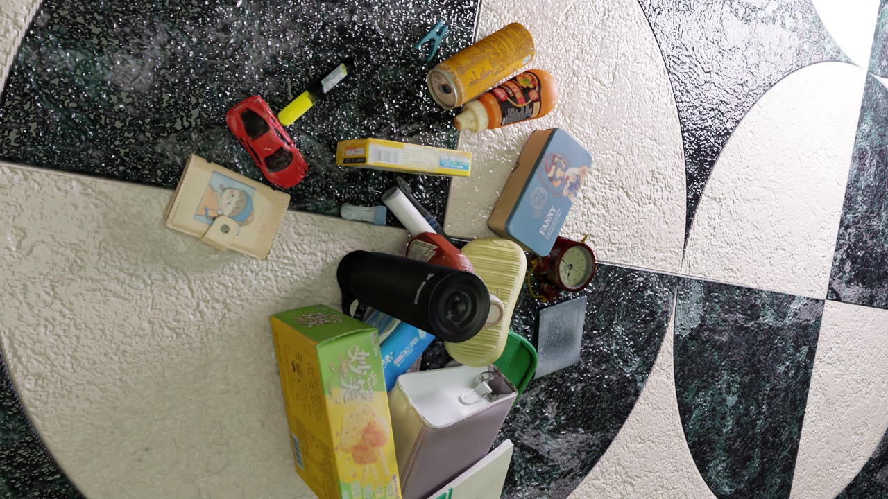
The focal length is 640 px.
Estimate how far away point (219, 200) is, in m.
0.679
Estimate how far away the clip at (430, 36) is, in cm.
80.3
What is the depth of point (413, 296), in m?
0.652
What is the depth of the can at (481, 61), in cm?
82.0
